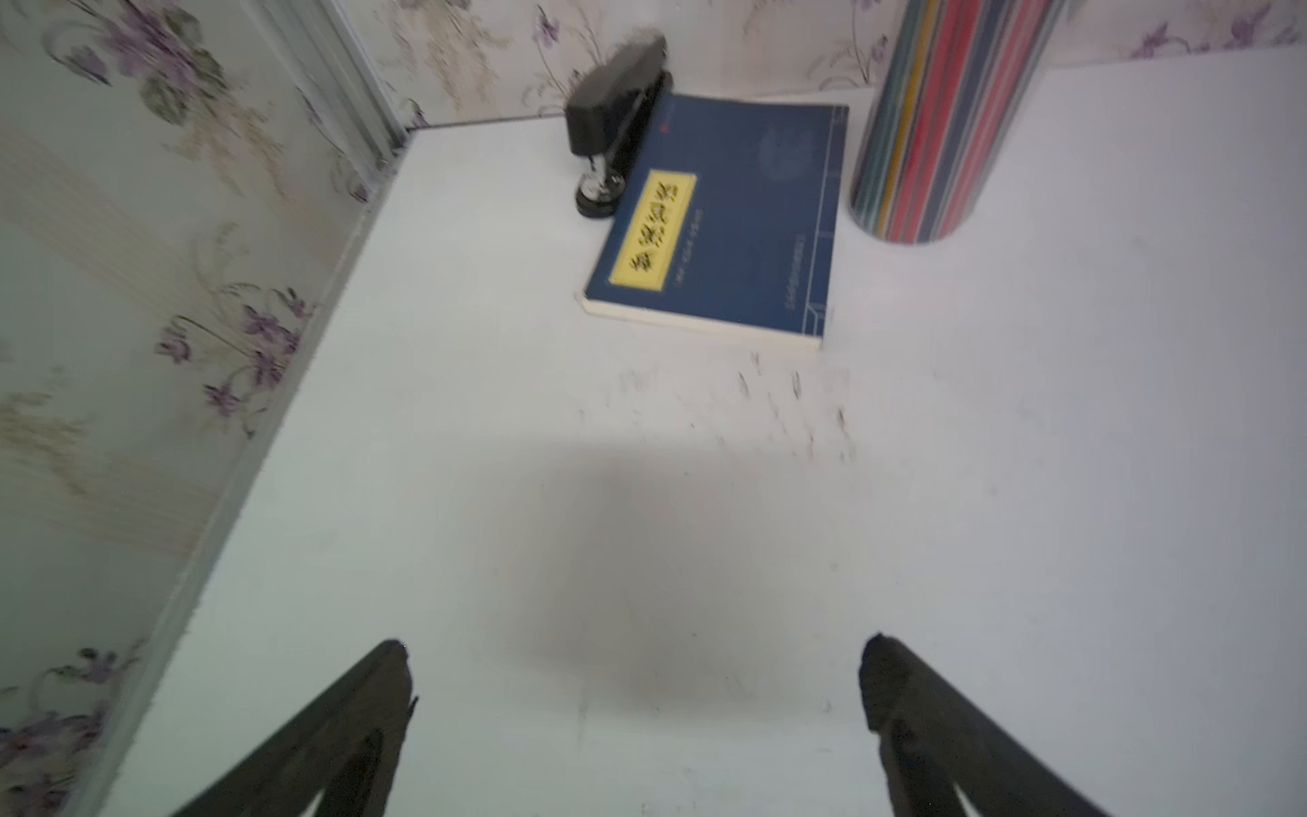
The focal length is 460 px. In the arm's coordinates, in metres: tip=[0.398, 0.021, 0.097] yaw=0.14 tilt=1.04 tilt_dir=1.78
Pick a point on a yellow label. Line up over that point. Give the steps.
Yellow label: at (647, 253)
Spot straight below the gripper: (677, 683)
Gap right in the image ≈ -0.009 m
Gap up in the image ≈ 0.201 m
Image right, in the arm's axes = (cos(yaw), sin(yaw)) = (cos(0.14), sin(0.14)) = (0.990, 0.140)
Image up, in the arm's axes = (-sin(yaw), cos(yaw)) = (-0.140, 0.990)
Move = gap right * image right + gap up * image up = -0.009 * (0.990, 0.140) + 0.201 * (-0.140, 0.990) = (-0.037, 0.198) m
Goal = tip + move = (0.398, 0.021) + (-0.037, 0.198) = (0.361, 0.219) m
Distance to move = sqrt((-0.037)^2 + 0.198^2) = 0.201 m
Already lined up (within 0.02 m)? 0.201 >= 0.02, so no
